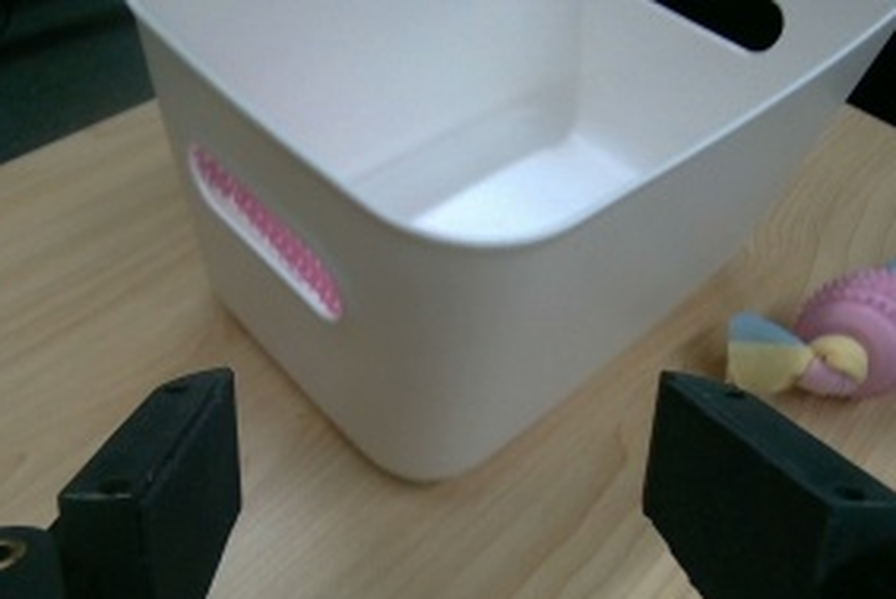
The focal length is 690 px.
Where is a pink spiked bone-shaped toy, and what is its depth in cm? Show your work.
Pixel: (881, 321)
Edges: (855, 273), (891, 391)
Size in the image = √((891 - 855)² + (391 - 273)²) = 123 px
Physical size ≈ 5.2 cm
Distance = focal length · physical size / size in the image = 690 · 5.2 / 123 = 29.2 cm
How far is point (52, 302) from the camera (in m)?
0.329
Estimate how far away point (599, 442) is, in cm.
30.1
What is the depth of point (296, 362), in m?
0.274
